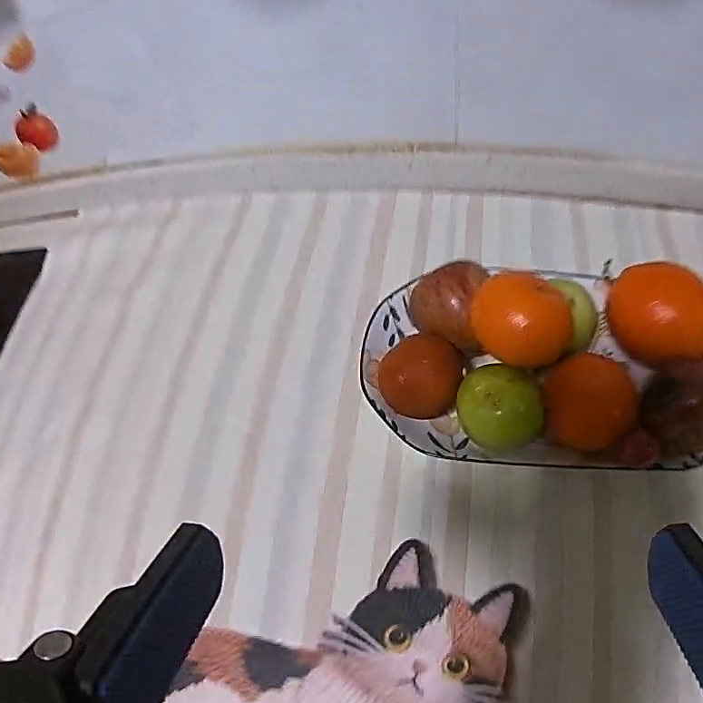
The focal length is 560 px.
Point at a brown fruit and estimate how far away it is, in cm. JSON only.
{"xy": [420, 377], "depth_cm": 33.4}
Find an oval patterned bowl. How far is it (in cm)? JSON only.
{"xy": [440, 439], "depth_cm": 35.9}
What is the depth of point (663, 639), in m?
0.297
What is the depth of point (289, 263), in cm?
46.6
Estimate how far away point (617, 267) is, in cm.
45.5
